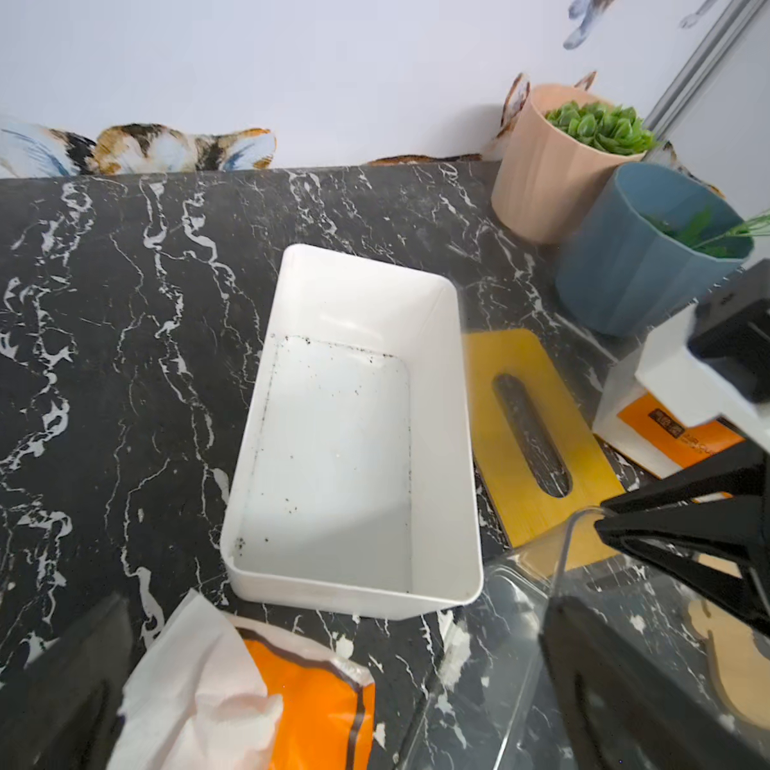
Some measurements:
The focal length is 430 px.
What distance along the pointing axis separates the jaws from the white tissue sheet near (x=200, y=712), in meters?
Something like 0.042 meters.
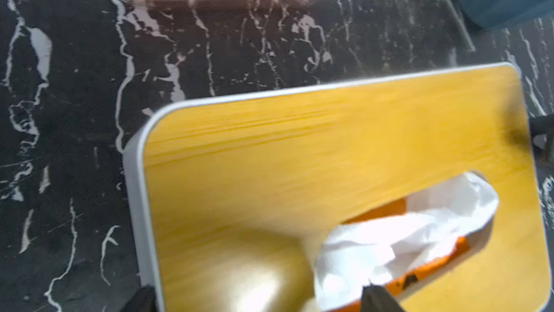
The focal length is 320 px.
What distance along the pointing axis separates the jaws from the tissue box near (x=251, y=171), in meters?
Something like 0.023 meters.
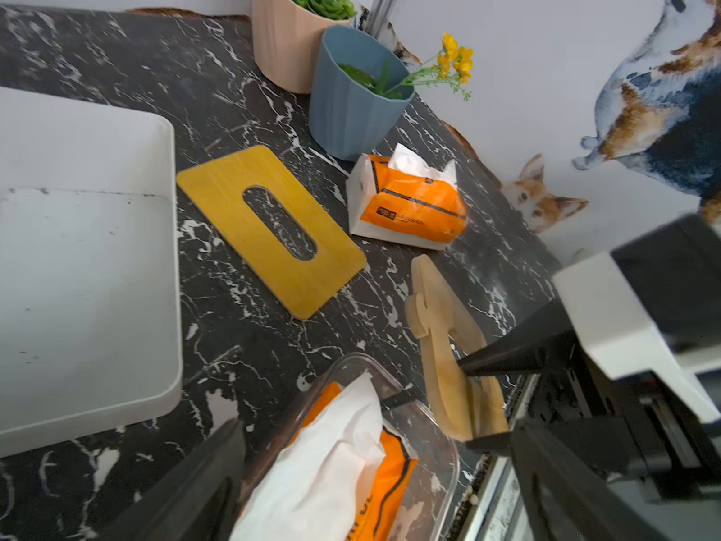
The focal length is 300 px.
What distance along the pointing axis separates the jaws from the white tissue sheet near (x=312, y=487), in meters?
Something like 0.042 meters.
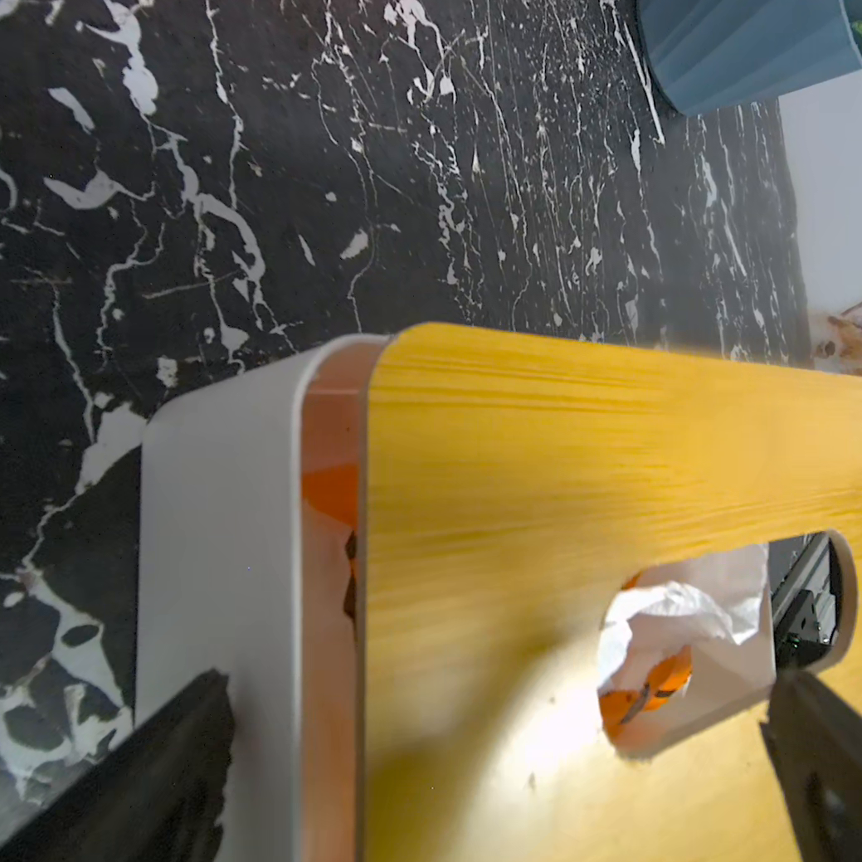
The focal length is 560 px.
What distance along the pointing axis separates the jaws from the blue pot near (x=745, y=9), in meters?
Something like 0.335 meters.
